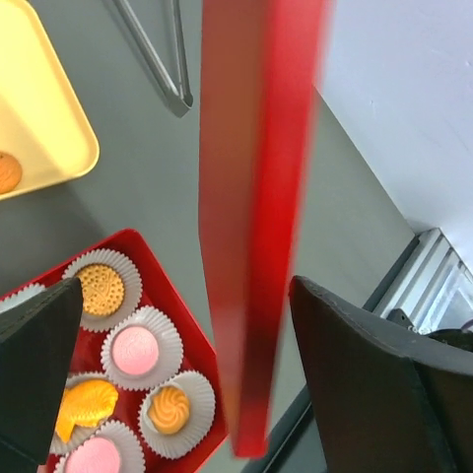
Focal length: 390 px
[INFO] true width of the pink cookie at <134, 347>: 1.8 in
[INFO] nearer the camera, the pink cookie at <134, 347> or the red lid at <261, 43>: the red lid
